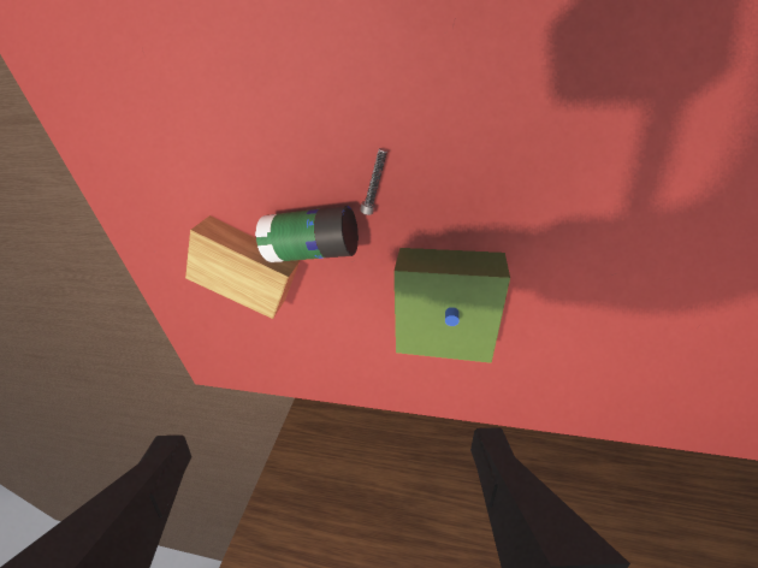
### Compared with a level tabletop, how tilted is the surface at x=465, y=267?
90°.

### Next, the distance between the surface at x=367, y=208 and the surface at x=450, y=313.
0.087 m.

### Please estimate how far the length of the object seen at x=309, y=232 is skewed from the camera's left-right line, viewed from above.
11°.

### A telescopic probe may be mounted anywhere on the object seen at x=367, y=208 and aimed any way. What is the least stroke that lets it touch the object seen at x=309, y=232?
0.006 m.

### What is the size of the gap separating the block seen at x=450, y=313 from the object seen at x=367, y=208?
0.033 m.

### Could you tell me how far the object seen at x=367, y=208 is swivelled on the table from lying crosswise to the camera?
75°.

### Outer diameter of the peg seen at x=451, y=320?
0.009 m.

